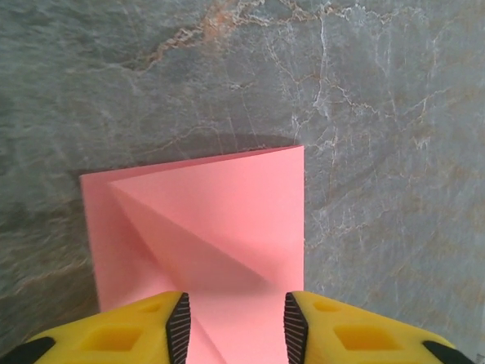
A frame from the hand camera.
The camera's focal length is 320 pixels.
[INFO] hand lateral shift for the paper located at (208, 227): left by 1.0 cm
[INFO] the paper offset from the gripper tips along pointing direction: 2.8 cm
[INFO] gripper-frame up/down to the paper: up by 0.9 cm
